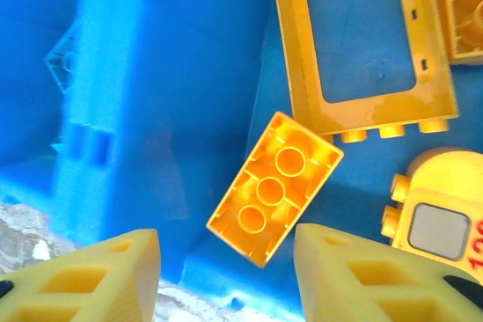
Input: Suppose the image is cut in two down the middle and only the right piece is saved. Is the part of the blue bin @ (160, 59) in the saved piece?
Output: no
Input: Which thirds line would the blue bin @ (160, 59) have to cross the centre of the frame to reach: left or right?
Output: right
